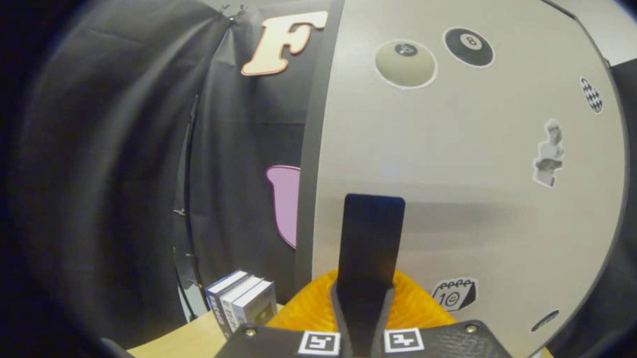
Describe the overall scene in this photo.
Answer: A large pale panel decorated with several stickers fills the right side, with dark draped fabric to its left. A letter F and a pinkish-purple shape stand out against the dark background, and a few book-like items sit on a light wood-coloured surface below. Parts of a gripper with black-and-white square markers and orange pieces are visible at the bottom.
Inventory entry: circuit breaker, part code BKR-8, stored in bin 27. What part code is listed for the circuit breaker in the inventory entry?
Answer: The listed part code is BKR-8.
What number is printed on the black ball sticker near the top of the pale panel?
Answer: The black ball sticker is marked with the number 8.
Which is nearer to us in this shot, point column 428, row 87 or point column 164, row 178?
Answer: Point column 428, row 87
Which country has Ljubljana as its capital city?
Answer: Ljubljana is the capital of Slovenia.
